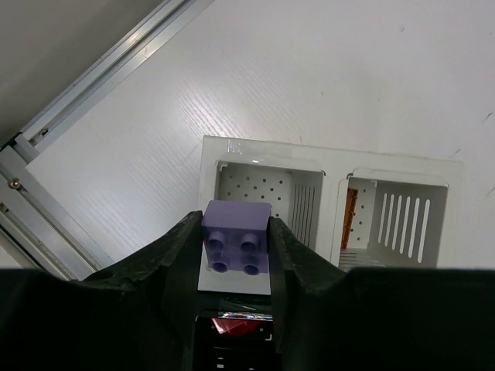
<question>Which side of the fingers is the white two-compartment box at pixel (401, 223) on, and how far over? Tell me briefly.</question>
<answer>Best guess: 14.2 centimetres right.</answer>
<question>Ignoring left-right and up-down, how far ahead of the fingers along the approach axis is the white two-compartment box? Tell me briefly.</question>
<answer>6.6 centimetres more.</answer>
<question>depth of the lilac brick
Tell me briefly.</question>
<answer>Somewhere near 14.3 centimetres.</answer>
